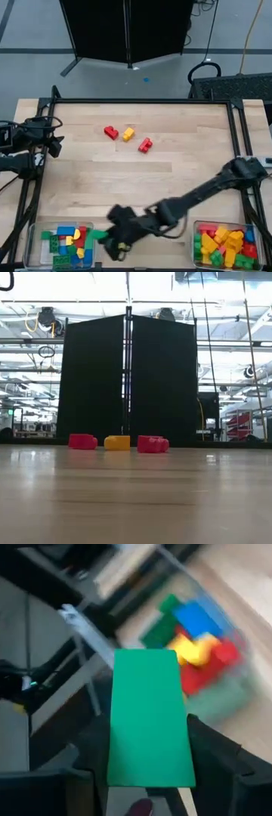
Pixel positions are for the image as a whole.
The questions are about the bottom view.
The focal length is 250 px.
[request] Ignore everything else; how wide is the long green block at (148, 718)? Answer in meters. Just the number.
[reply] 0.028
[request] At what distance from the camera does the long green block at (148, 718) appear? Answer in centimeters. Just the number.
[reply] 9.2
